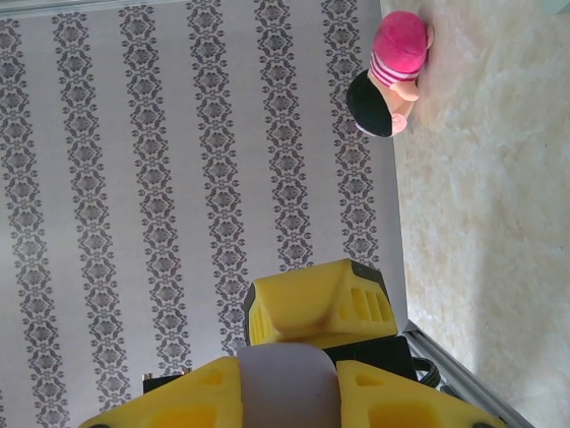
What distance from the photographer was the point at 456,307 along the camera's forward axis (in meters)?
0.531

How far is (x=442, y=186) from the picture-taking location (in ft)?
1.797

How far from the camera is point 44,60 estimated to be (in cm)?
79.4

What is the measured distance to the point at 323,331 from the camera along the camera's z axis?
0.354 feet

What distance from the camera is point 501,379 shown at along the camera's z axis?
0.428m

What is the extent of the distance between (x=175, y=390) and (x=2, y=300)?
928 millimetres

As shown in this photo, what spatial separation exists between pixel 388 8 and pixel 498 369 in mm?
599

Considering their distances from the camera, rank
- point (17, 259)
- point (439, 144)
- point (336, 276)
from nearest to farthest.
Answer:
point (336, 276)
point (439, 144)
point (17, 259)

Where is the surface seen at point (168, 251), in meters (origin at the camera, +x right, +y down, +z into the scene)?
(-0.237, 0.077, 0.805)

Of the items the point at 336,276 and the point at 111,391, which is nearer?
the point at 336,276

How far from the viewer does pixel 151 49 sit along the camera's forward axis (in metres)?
0.803

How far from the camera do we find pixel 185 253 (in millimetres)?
806

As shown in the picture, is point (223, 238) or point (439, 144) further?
point (223, 238)

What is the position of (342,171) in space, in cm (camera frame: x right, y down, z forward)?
(11.6, -8.5, 81.1)

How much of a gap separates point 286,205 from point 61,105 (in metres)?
0.494

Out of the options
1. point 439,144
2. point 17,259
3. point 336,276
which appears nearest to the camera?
point 336,276

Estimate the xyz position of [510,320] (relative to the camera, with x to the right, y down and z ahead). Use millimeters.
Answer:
(228, 108, 401)

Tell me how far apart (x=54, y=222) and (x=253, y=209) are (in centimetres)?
40.5

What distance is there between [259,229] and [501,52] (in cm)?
53.1

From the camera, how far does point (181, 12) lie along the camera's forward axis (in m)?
0.804

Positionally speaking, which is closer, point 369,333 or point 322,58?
point 369,333

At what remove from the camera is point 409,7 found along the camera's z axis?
60.8 cm

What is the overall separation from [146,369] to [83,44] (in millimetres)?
670
